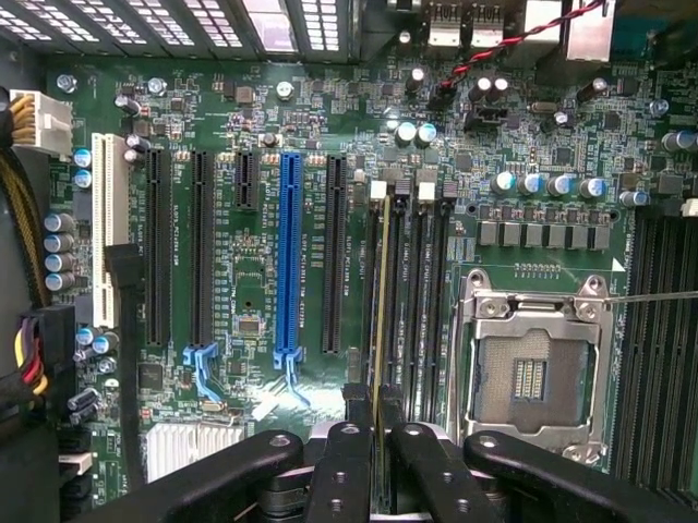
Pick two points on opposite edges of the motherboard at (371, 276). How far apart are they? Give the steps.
Physical span ≈ 26.8 cm
Edges: (56, 281), (629, 273)
Span in the image = sqrt((629 - 56)^2 + (281 - 273)^2) = 573 px
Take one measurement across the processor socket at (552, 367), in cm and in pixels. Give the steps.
Physical span ≈ 6.7 cm
Edges: (471, 363), (609, 370)
Span in the image = sqrt((609 - 471)^2 + (370 - 363)^2) = 138 px
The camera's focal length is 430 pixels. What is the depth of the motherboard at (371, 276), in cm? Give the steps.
Distance from the camera = focal length * physical span / span in the image = 430 * 26.8 / 573 = 20.1 cm
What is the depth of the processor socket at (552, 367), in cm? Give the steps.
Distance from the camera = focal length * physical span / span in the image = 430 * 6.7 / 138 = 20.9 cm
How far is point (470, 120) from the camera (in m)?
0.188
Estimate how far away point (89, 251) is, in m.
0.204
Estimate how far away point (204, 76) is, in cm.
19.6
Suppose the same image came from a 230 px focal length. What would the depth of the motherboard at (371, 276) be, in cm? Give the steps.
Distance from the camera = focal length * physical span / span in the image = 230 * 26.8 / 573 = 10.8 cm
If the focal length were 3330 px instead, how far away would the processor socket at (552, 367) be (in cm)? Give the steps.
Distance from the camera = focal length * physical span / span in the image = 3330 * 6.7 / 138 = 161.7 cm
